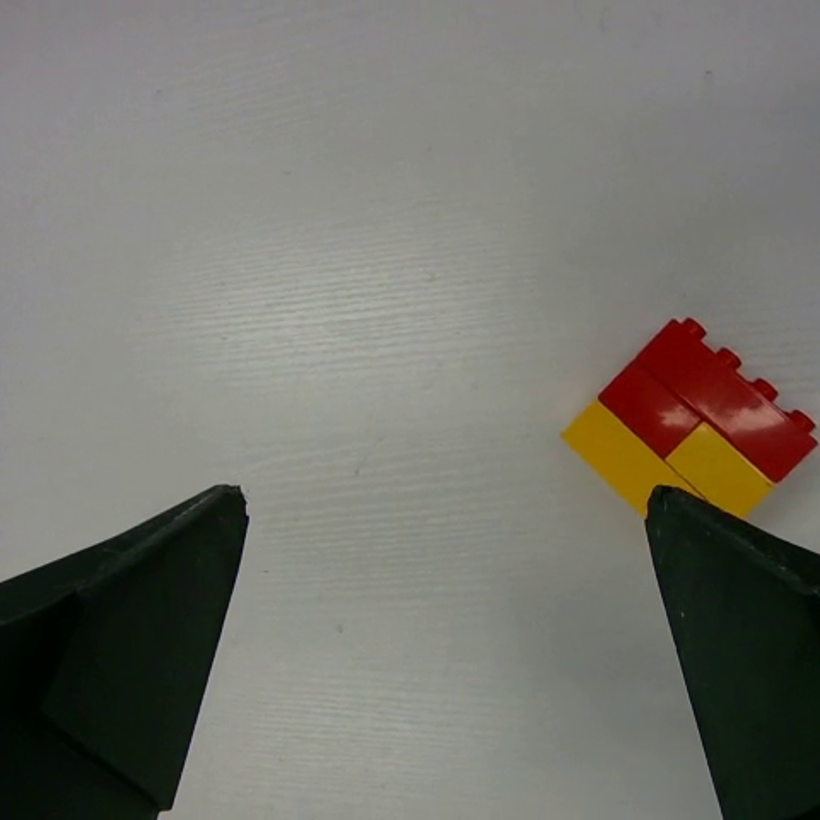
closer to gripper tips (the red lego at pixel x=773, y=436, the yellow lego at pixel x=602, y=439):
The yellow lego
